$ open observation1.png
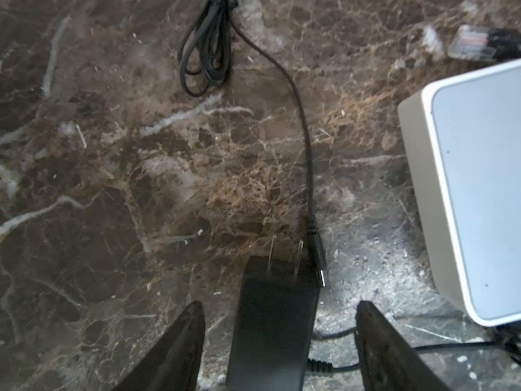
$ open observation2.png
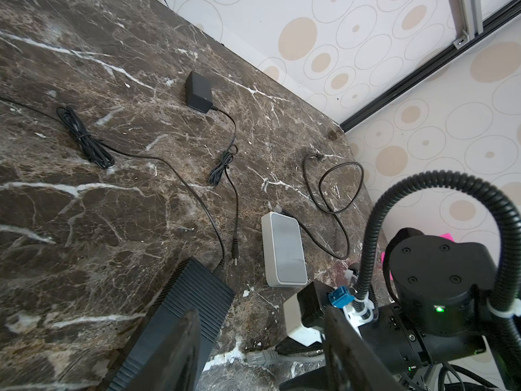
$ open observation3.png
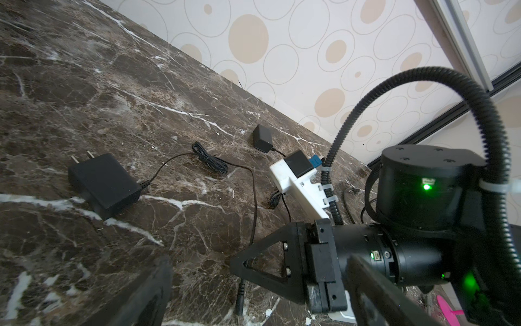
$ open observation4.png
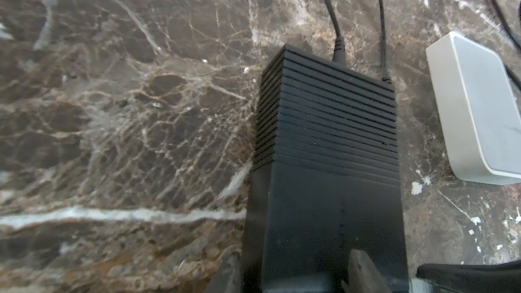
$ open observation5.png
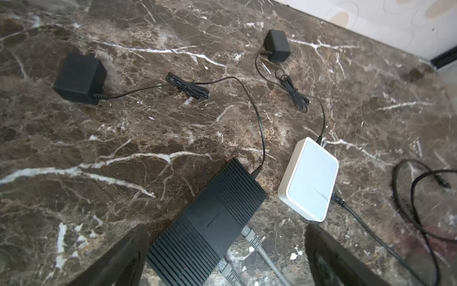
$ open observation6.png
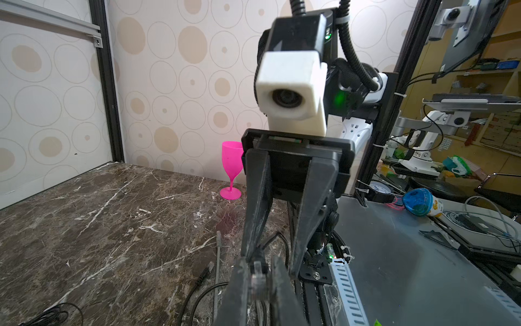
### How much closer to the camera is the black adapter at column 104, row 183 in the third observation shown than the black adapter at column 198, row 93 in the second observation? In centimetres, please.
17.0 cm.

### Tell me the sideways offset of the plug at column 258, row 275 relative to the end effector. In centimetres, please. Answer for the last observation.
0.1 cm right.

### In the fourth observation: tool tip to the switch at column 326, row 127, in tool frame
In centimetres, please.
1.4 cm right, 3.5 cm up, 3.5 cm forward.

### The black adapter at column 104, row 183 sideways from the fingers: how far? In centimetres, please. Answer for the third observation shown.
14.0 cm left.

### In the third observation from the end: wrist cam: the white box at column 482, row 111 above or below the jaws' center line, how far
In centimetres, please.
0.7 cm up.

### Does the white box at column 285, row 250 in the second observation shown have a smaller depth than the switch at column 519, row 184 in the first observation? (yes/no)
No.

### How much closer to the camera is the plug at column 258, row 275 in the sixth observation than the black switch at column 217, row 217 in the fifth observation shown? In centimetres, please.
10.2 cm.

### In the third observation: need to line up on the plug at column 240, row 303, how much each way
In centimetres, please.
1.8 cm left, 12.8 cm down.

